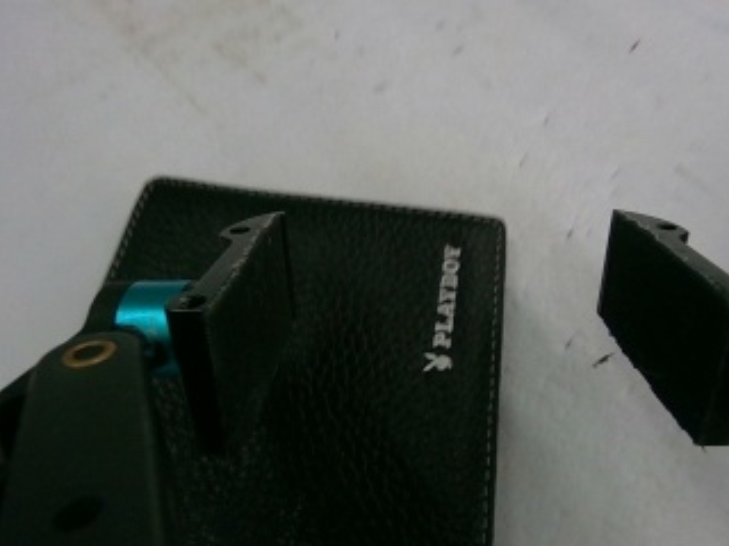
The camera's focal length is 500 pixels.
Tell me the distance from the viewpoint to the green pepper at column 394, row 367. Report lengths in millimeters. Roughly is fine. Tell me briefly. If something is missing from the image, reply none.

none

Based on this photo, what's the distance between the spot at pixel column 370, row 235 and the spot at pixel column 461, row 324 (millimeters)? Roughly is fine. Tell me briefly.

Roughly 35 millimeters in a straight line.

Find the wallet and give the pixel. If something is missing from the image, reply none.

column 381, row 376

